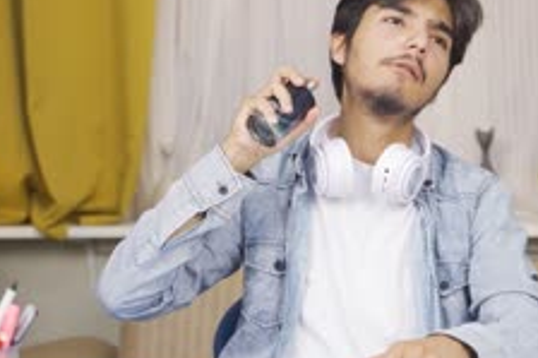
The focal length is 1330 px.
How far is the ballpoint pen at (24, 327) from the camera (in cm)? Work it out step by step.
Edge pixels: (35, 305), (11, 345)
Real span across the view ≈ 4.9 cm
Span in the image = √((35 − 11)² + (345 − 305)²) = 47 px
Distance from the camera = focal length × real span ÷ span in the image = 1330 × 4.9 ÷ 47 = 138.7 cm
